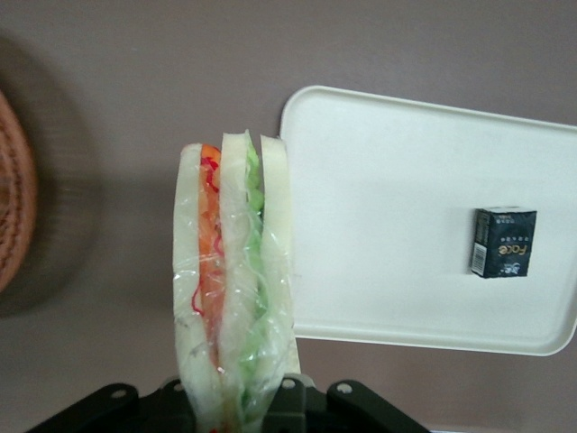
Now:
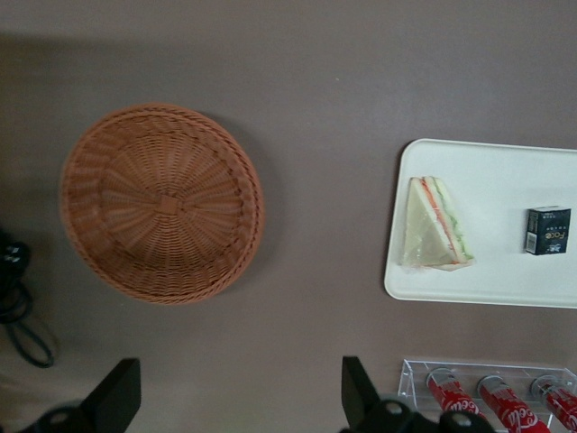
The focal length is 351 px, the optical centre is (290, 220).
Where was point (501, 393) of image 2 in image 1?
out of view
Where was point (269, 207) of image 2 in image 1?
[75, 181]
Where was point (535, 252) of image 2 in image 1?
[484, 273]
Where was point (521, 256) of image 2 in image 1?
[464, 278]
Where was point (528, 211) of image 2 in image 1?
[477, 212]
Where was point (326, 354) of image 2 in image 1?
hidden
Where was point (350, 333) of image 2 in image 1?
hidden
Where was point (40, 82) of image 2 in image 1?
out of view
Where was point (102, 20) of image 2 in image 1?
out of view
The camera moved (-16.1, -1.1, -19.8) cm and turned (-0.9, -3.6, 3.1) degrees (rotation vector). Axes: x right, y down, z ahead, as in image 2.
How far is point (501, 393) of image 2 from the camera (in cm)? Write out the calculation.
In image 1: out of view, so can't triangulate
Estimated depth ≈ 59.9 cm
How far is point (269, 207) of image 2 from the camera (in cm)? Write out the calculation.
In image 1: (75, 181)
Lens distortion: small
With the camera's turn undone = (75, 181) rotated by (0.9, 3.6, -3.1) degrees = (102, 188)
Parallax in x = 102 - 269 = -167 px
Pixels from centre = 102 - 290 = -188 px
Depth = (focal length · move right - pixels from centre · move ahead) / parallax = (351 · (-16.1) - (-188) · (-19.8)) / (-167) = (-5651.1 - 3722.4) / (-167) = -9373.5 / (-167) = 56.1 cm
